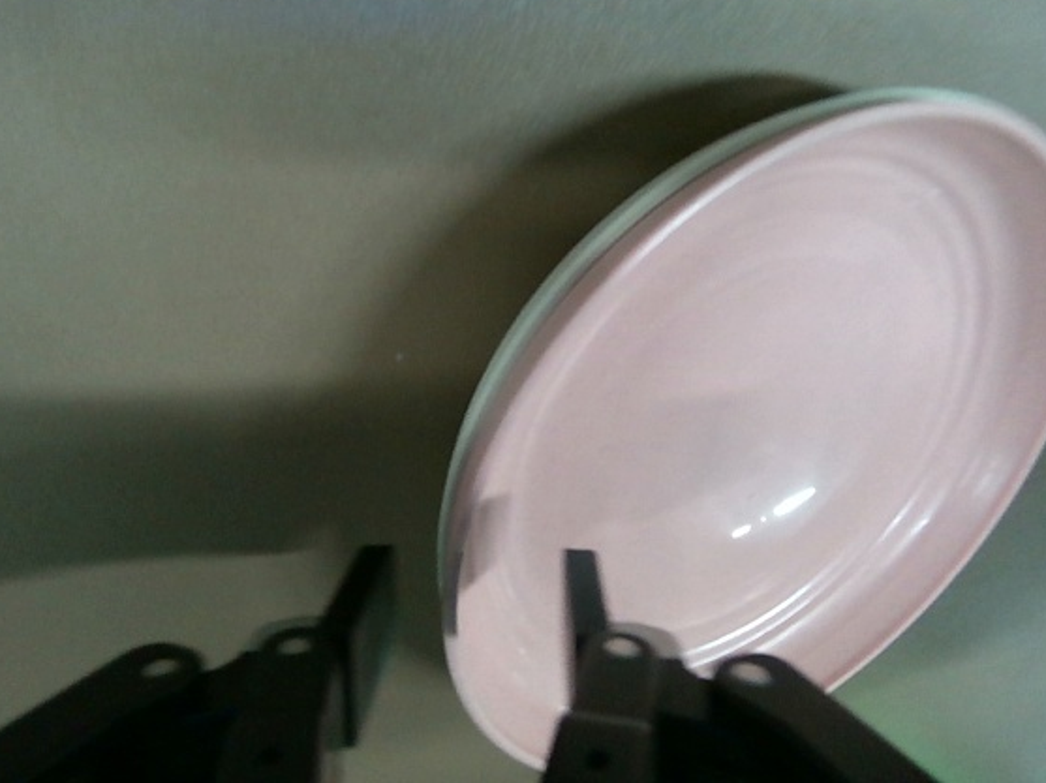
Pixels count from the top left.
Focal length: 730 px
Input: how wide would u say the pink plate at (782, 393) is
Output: 18.8 centimeters
